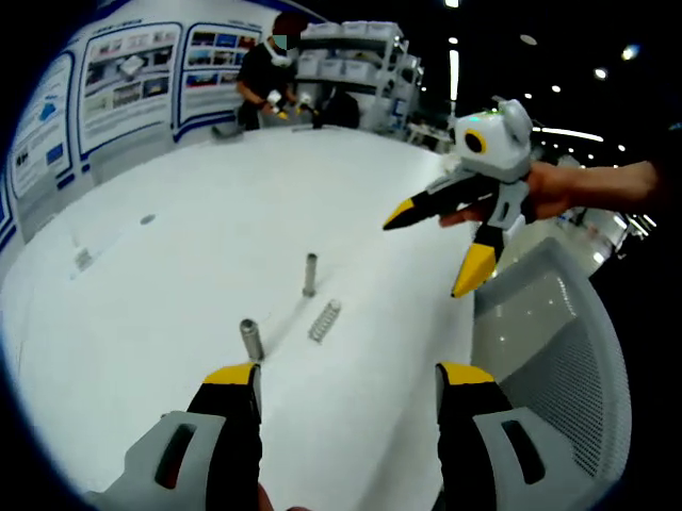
the point at <294, 204> z distance from camera ... 17 inches
the point at <278, 287> to the point at <210, 184> straight line ... 15 inches
the point at <367, 205>–the point at <172, 388> distance ... 19 inches
the point at <210, 184> distance from lens ... 18 inches
